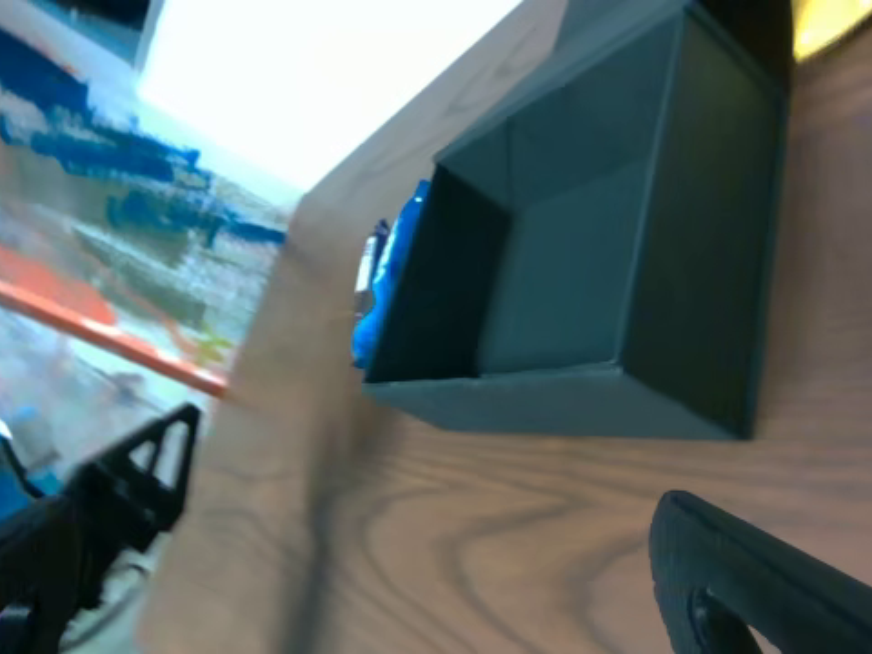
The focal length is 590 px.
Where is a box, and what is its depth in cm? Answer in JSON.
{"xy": [573, 327], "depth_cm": 34.6}
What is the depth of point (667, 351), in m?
0.215
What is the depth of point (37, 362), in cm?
94.7
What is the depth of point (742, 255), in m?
0.250
